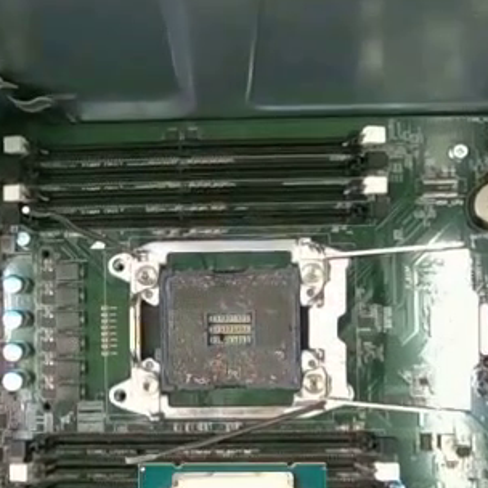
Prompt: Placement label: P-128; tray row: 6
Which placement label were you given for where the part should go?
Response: The placement label is P-128.

Prompt: How wide is the open cpu socket @ (230,333) from the gripper's point of view, in inches?
Response: 3.4 in

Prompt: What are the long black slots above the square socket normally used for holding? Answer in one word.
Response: Memory

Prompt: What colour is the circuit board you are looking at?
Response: The circuit board is green.

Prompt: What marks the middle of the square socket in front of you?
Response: A small rectangular opening with rows of tiny parts

